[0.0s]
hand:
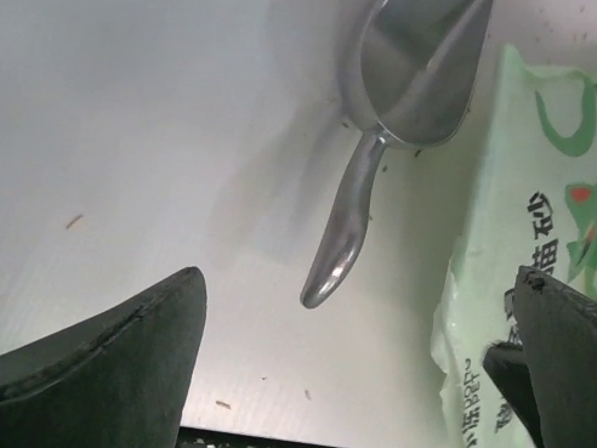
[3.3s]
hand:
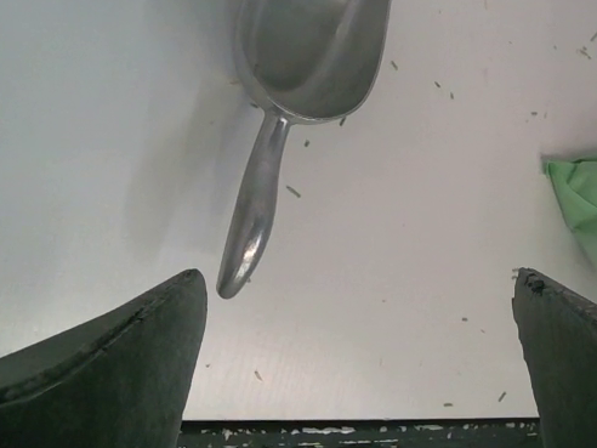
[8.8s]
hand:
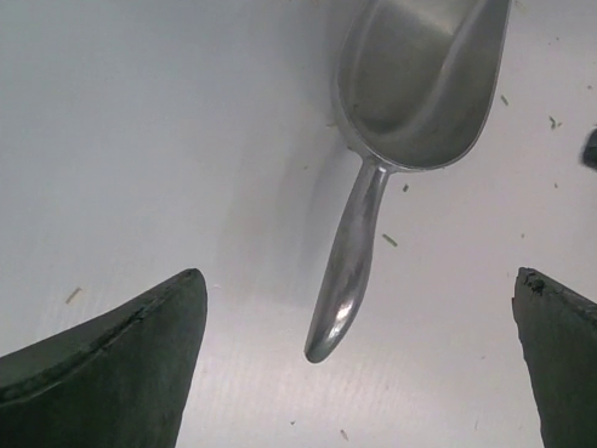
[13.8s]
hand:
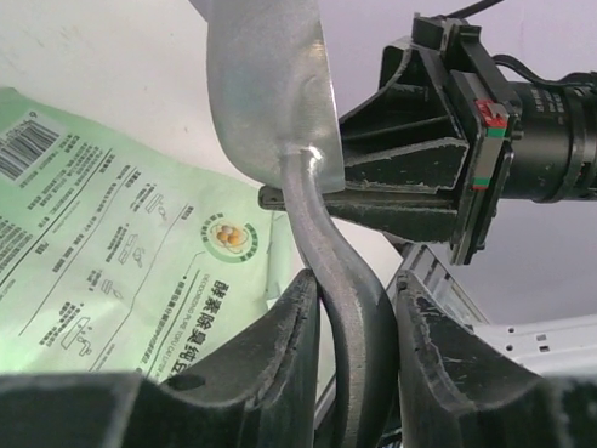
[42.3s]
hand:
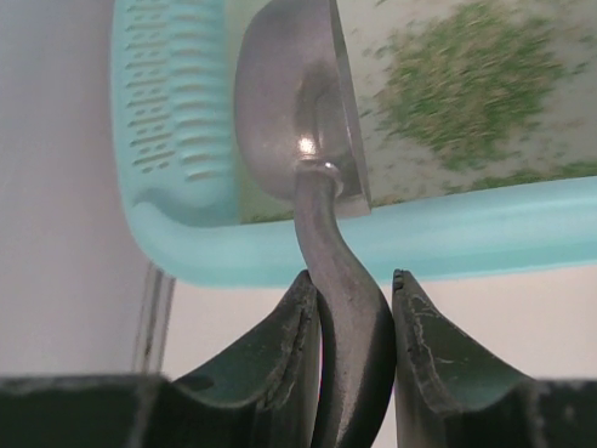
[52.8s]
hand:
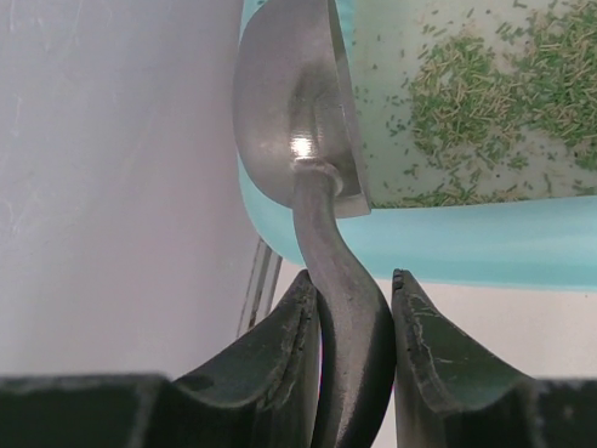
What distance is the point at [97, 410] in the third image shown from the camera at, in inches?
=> 3.7 in.
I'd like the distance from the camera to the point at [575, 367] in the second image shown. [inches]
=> 3.9 in.
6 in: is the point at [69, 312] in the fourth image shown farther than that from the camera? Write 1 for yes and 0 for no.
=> 1
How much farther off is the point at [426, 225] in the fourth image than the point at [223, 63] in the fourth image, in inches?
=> 1.7 in.
